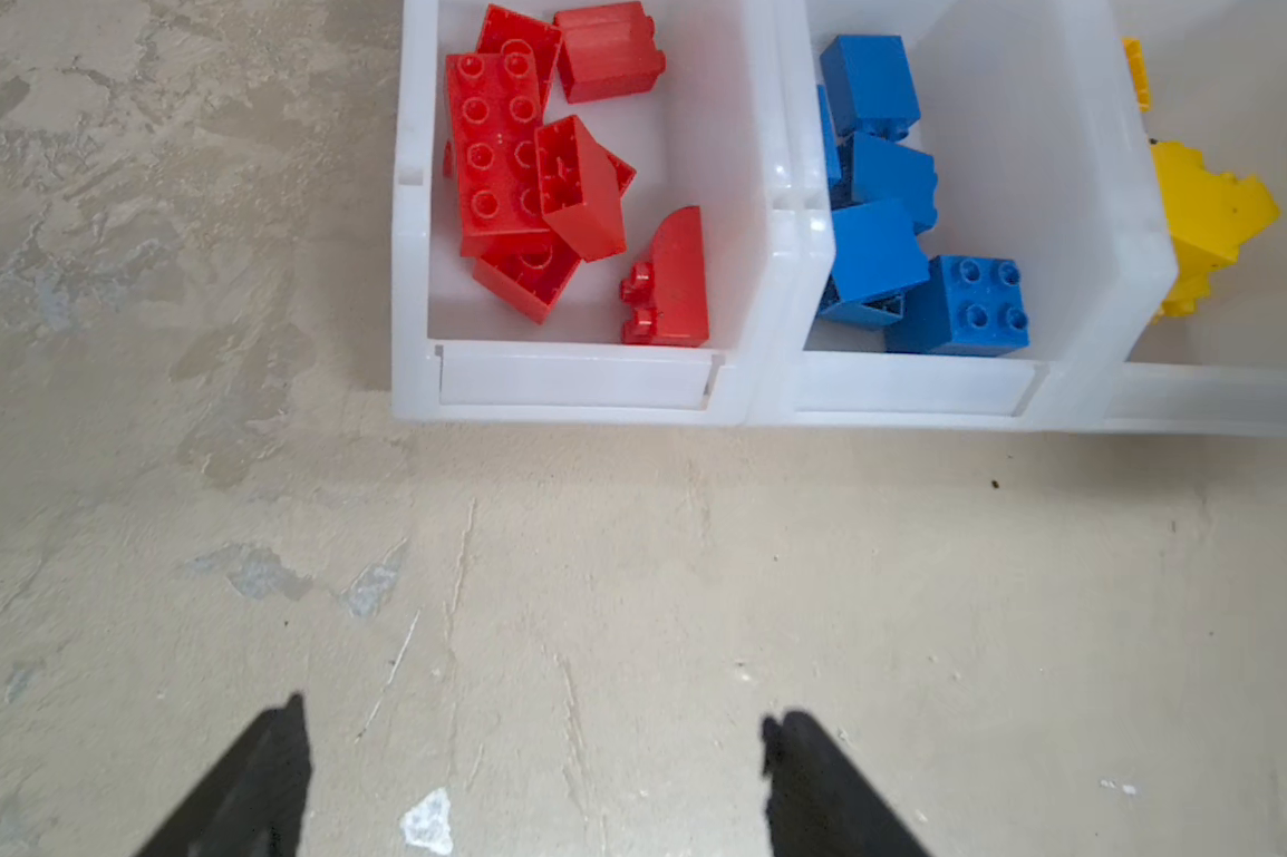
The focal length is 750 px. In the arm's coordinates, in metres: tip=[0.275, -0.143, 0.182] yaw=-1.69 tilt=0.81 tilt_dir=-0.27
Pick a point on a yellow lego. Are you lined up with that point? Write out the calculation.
Yellow lego: pixel (1220, 210)
Spot straight below the gripper: (453, 671)
Offset right in the picture ≈ 0.305 m
Offset up in the picture ≈ 0.161 m
Picture right, in the arm's axes = (cos(yaw), sin(yaw)) = (cos(-1.69), sin(-1.69)) = (-0.119, -0.993)
Picture up, in the arm's axes = (-sin(yaw), cos(yaw)) = (0.993, -0.119)
Move = offset right * picture right + offset up * picture up = 0.305 * (-0.119, -0.993) + 0.161 * (0.993, -0.119) = (0.124, -0.322) m
Target = tip + move = (0.275, -0.143) + (0.124, -0.322) = (0.399, -0.465) m
Distance to move = sqrt(0.124^2 + (-0.322)^2) = 0.345 m
Lined up (within 0.02 m)? 0.345 >= 0.02, so no
